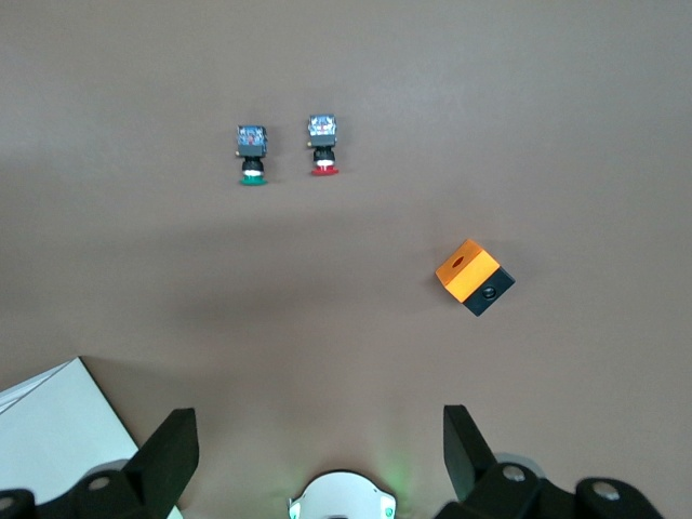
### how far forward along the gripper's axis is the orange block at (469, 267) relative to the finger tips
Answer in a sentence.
Looking down the gripper's axis, the fingertips are behind the orange block at (469, 267) by 39.7 cm.

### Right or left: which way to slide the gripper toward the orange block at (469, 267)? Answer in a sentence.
Aligning the TCP with the orange block at (469, 267) requires a shift to the right.

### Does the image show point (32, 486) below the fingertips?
Yes.

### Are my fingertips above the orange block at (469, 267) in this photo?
No.

